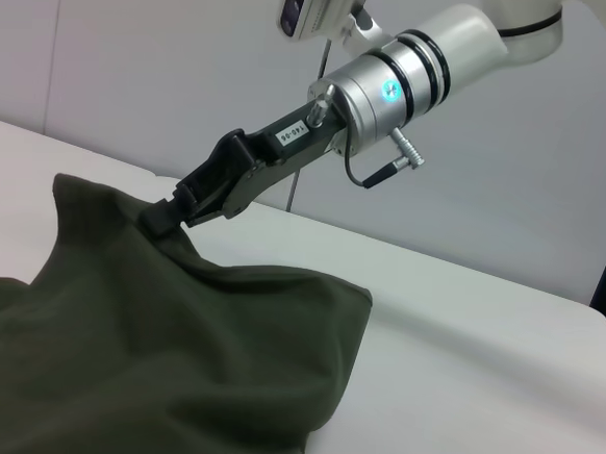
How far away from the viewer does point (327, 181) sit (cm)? About 83.1 cm
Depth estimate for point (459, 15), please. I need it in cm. About 47.3 cm
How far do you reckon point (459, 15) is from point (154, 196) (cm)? About 43.7 cm
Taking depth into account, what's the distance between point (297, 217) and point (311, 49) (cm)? About 21.2 cm
